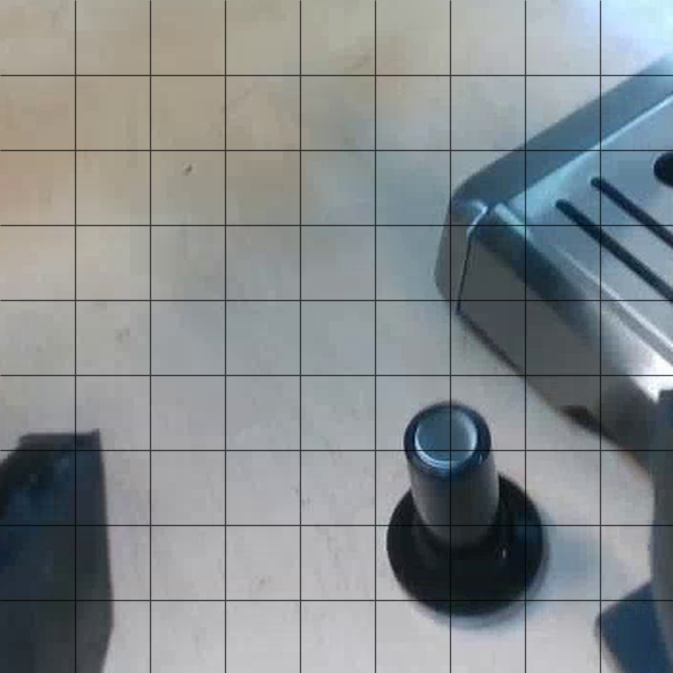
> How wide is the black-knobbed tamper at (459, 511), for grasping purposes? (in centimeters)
4.6 cm
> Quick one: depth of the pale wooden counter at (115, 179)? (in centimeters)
52.7 cm
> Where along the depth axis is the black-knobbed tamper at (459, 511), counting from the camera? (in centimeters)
34.0 cm
